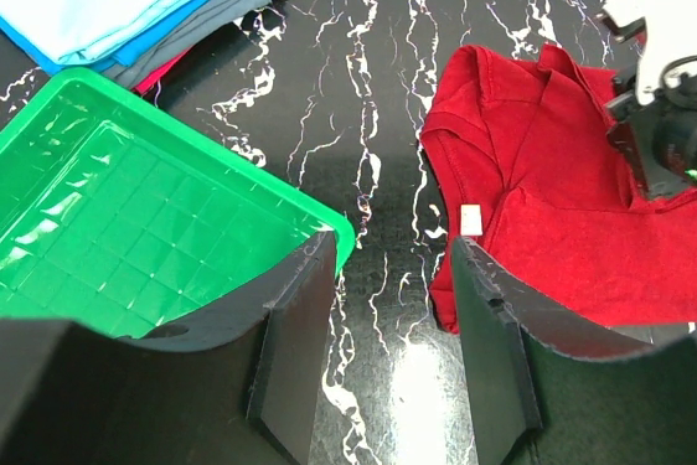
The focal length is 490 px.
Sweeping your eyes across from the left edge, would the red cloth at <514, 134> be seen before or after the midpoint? After.
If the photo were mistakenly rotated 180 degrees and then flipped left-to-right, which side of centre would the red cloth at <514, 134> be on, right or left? Right.
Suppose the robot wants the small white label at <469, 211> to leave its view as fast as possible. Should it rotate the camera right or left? Left.
